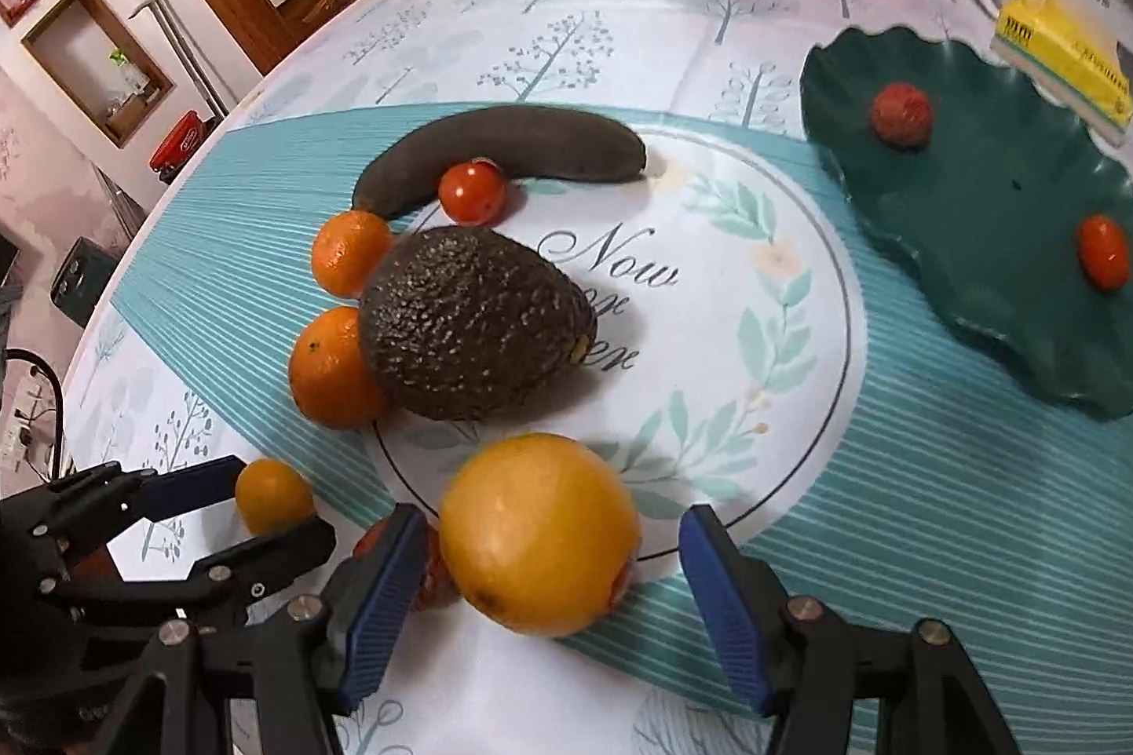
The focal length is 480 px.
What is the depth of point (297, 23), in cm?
93.7
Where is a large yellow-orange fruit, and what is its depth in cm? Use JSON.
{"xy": [540, 534], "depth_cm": 10.0}
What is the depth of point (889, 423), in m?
0.128
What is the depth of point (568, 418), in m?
0.158
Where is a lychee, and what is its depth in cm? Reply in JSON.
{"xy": [901, 114], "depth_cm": 14.3}
